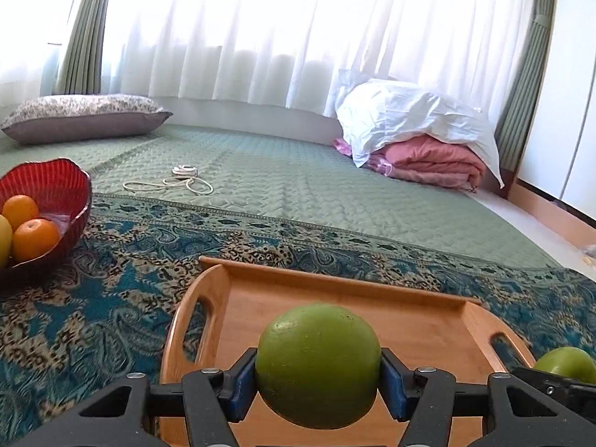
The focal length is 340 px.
Where would you grab the pillow at pixel (85,117), its left or right side, to pull it out toward the nearest side edge of the image? Answer: Left.
Pushing the patterned blue cloth at pixel (71,313) leftward: does that bring it nearer the image centre? Answer: No.
Scanning the photo from its right edge to its left, does the centre come after or before the pillow at pixel (85,117)? Answer: Before.
Is the red bowl at pixel (55,194) more or less of a hazard to an arm working on the right side of the view than to one on the left? Answer: Less.
